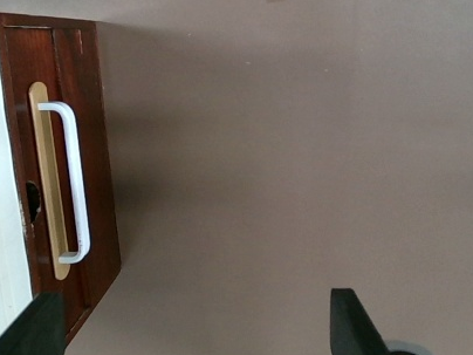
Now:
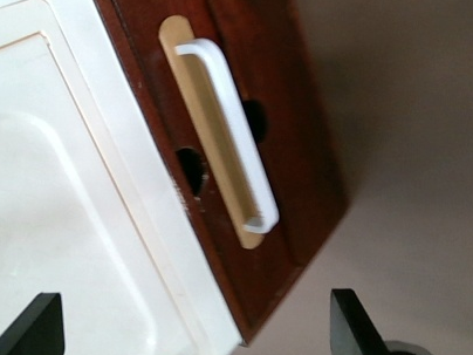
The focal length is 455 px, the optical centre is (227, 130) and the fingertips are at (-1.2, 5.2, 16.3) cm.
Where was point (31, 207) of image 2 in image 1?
out of view
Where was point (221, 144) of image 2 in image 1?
[54, 186]
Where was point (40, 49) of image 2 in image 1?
out of view
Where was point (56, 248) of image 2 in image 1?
out of view
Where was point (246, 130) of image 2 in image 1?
[80, 174]
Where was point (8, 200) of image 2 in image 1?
out of view
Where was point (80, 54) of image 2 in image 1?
out of view
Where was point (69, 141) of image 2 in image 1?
out of view
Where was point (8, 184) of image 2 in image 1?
out of view
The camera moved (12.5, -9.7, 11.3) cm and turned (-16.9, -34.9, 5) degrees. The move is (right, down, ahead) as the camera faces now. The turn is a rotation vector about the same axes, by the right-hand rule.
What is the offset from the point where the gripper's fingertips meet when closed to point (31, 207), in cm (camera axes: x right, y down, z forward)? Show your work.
Match in image 1: out of view, so can't triangulate
Depth ≈ 26.2 cm
Right of the camera = (x - centre x) × depth / focal length = (31 - 227) × 26.2 / 455 = -11.3 cm
Down from the camera = (y - centre y) × depth / focal length = (207 - 130) × 26.2 / 455 = 4.4 cm
From the fingertips = (right, down, depth) - fingertips = (-11.3, 4.4, 26.2) - (-1.2, 5.2, 16.3) = (-10.1, -0.8, 9.9) cm
Would closing now pinch that exact spot? no
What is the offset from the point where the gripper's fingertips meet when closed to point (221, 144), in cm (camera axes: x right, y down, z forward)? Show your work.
Match in image 1: (54, 186)
Lens distortion: small
With the camera's turn undone = (54, 186) rotated by (16.9, 34.9, -5) degrees = (342, 49)
Shift in x = 342 - 221 = 121 px
Pixels from centre = 342 - 227 = 115 px
Depth = (focal length × move right - pixels from centre × move ahead) / shift = (455 × 12.5 - 115 × 11.3) / 121 = (5687.5 - 1299.5) / 121 = 4388 / 121 = 36.3 cm
Right of the camera = (x - centre x) × depth / focal length = (221 - 227) × 36.3 / 455 = -0.5 cm
Down from the camera = (y - centre y) × depth / focal length = (144 - 130) × 36.3 / 455 = 1.1 cm
From the fingertips = (right, down, depth) - fingertips = (-0.5, 1.1, 36.3) - (-1.2, 5.2, 16.3) = (0.7, -4.1, 20.0) cm
Would closing now pinch that exact spot? no
